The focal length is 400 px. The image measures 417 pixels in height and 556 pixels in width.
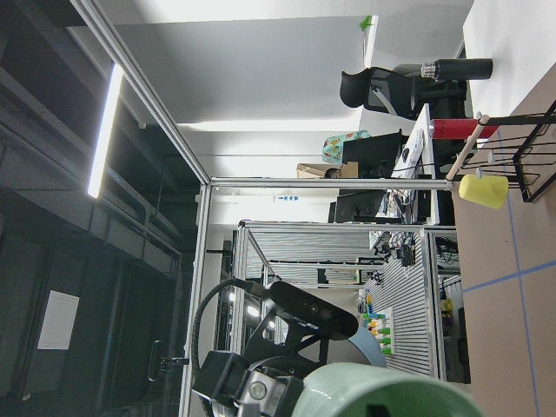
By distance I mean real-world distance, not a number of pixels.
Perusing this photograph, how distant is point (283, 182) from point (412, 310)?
1.162m

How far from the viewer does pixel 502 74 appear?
1.308 meters

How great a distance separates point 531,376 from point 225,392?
96.7 cm

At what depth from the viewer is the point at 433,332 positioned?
1823 millimetres

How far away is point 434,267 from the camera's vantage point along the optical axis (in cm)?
192.0

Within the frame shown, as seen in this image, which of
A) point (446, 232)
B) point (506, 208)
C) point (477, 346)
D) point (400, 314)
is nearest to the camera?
point (506, 208)

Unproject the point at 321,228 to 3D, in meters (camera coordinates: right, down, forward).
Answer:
(0.224, 0.115, 2.104)

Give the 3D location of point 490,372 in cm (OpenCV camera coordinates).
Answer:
(60.9, 47.5, 114.7)

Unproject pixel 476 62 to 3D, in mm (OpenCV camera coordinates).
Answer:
(691, -506, 1395)

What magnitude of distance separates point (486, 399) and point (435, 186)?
0.701 metres

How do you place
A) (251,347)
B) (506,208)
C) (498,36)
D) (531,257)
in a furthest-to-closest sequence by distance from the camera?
1. (498,36)
2. (506,208)
3. (531,257)
4. (251,347)

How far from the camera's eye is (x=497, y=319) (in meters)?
1.103

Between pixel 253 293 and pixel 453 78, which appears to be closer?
pixel 253 293

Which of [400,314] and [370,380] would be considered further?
[400,314]

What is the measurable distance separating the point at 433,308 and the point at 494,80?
1.023m

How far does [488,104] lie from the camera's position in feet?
4.636

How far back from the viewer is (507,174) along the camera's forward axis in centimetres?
104.8

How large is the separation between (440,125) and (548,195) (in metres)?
0.503

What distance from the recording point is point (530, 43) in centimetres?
113.1

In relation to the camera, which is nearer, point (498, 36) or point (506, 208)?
point (506, 208)

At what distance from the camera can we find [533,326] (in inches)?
36.13

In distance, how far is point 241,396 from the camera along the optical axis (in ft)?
0.750

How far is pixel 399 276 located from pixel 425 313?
57.2 centimetres
